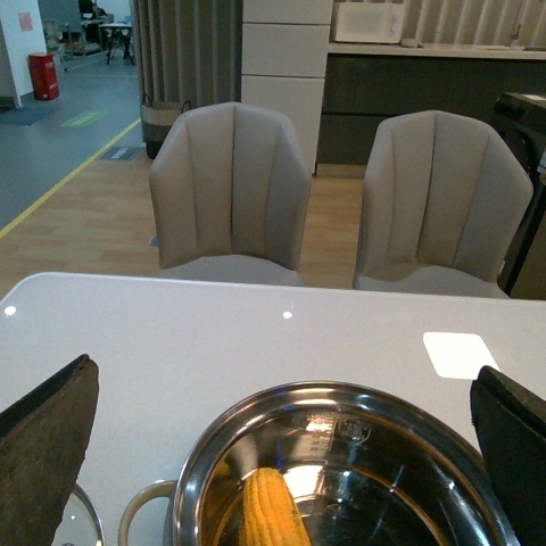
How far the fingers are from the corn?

about 11.6 inches

